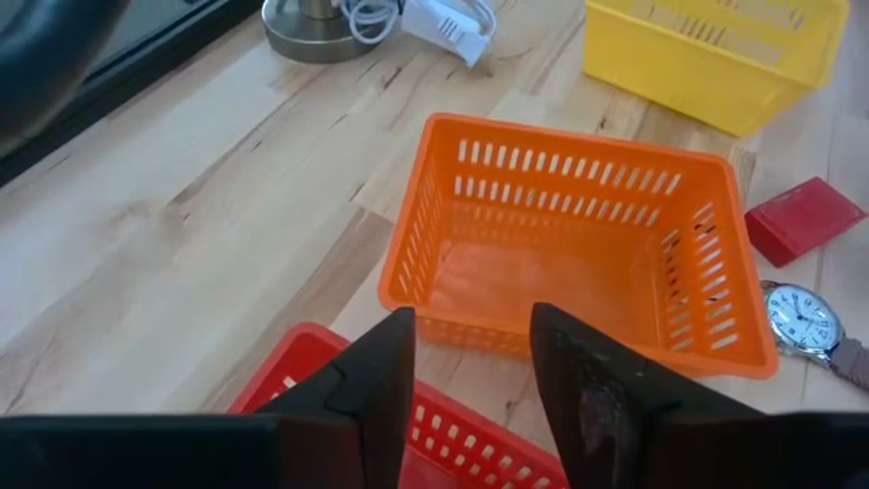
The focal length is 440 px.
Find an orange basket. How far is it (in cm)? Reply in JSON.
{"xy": [569, 251], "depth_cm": 25.2}
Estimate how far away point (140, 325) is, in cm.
22.4
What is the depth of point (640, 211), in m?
0.24
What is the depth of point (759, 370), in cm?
16.0
